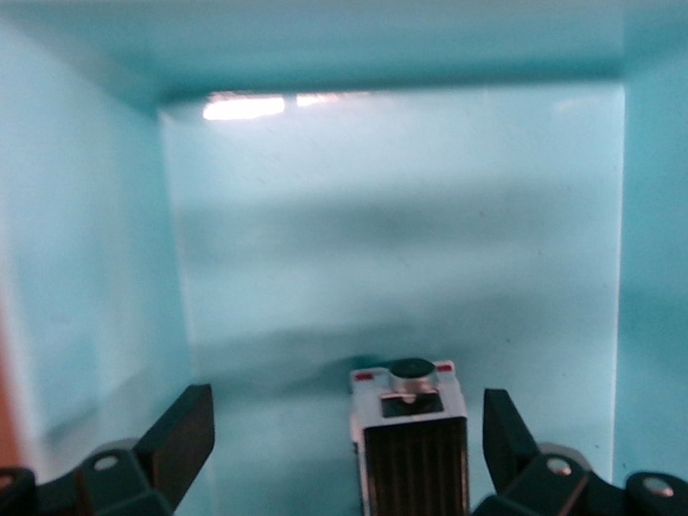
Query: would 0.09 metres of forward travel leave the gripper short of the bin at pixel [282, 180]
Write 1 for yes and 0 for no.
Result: 0
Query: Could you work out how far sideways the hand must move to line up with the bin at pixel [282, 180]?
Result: Estimate: 3.5 centimetres left.
